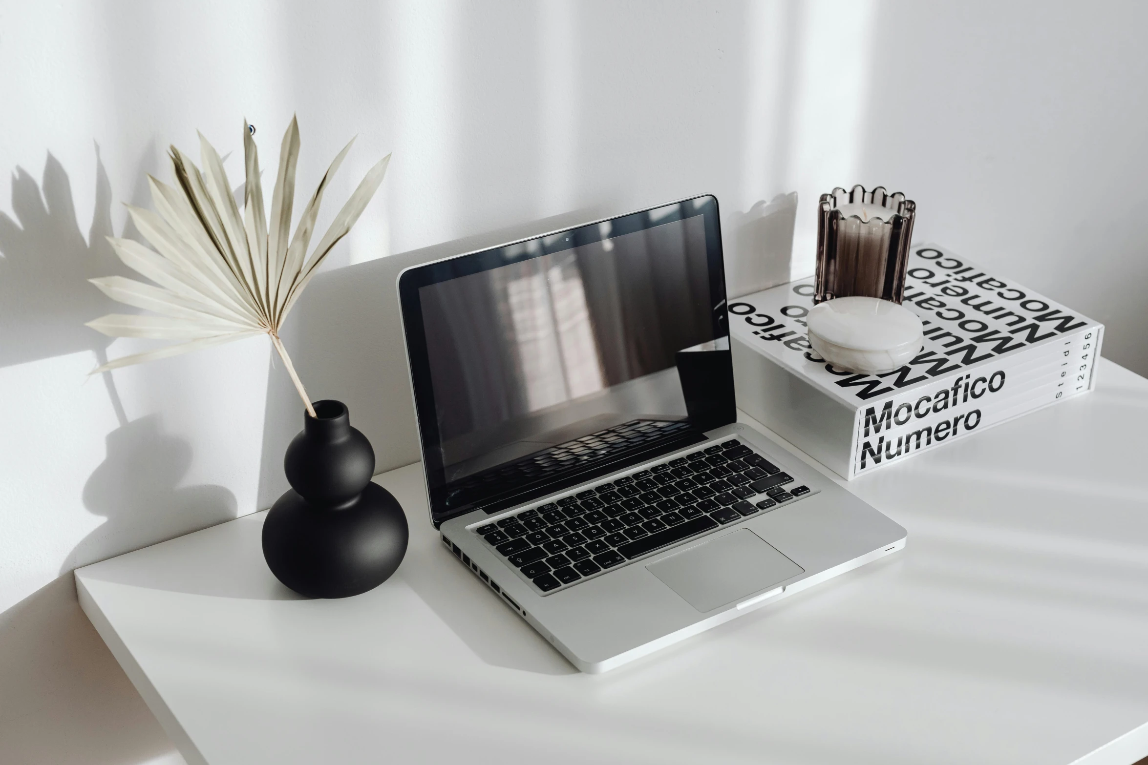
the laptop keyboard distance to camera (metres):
1.32
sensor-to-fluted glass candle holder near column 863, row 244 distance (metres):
1.50
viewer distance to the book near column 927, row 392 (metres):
1.40
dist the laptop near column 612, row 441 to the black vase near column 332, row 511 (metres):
0.26
